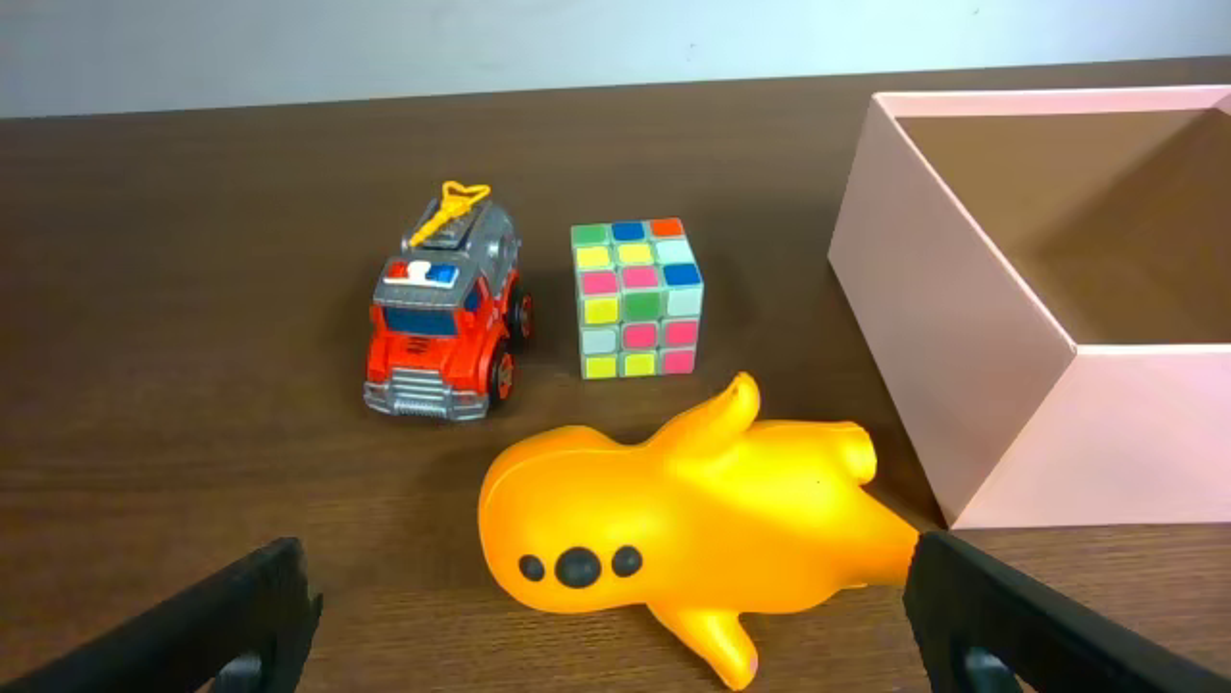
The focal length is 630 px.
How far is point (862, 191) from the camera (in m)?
0.324
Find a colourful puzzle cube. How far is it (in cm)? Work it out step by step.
Location: (635, 262)
Edges: (634, 222), (645, 374)
Apparent span = √((645 − 634)² + (374 − 222)²) = 152 px
Actual span ≈ 7.5 cm
Depth = focal length × actual span / apparent span = 630 × 7.5 / 152 = 31.1 cm
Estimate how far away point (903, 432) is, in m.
0.290
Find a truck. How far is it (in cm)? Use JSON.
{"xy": [451, 299], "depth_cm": 25.8}
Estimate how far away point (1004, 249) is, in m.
0.380
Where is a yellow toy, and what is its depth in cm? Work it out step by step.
Location: (712, 522)
Edges: (521, 442), (866, 583)
Apparent span = √((866 − 521)² + (583 − 442)²) = 373 px
Actual span ≈ 12.2 cm
Depth = focal length × actual span / apparent span = 630 × 12.2 / 373 = 20.6 cm
